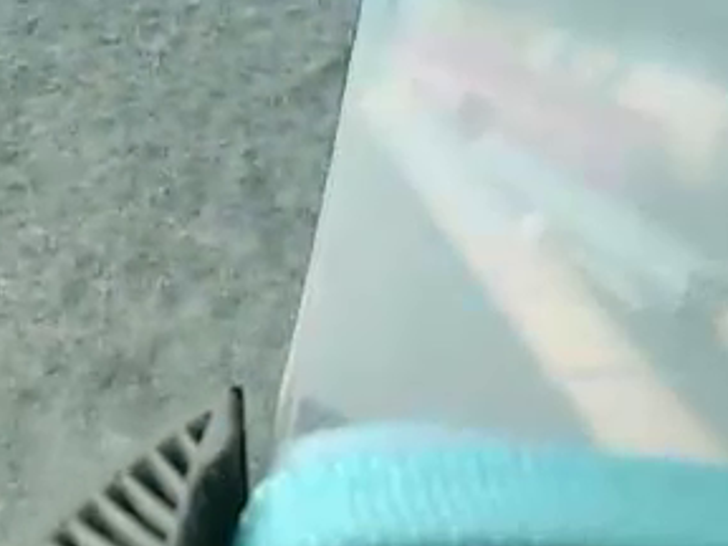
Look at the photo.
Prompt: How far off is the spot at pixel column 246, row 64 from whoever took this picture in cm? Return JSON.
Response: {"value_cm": 26.5}

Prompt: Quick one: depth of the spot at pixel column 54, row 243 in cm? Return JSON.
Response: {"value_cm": 24.3}

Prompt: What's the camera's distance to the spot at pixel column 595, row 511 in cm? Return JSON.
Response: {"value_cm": 10.6}

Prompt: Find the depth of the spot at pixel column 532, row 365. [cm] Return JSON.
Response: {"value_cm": 19.7}

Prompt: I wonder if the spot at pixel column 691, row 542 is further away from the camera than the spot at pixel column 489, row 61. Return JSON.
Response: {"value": false}

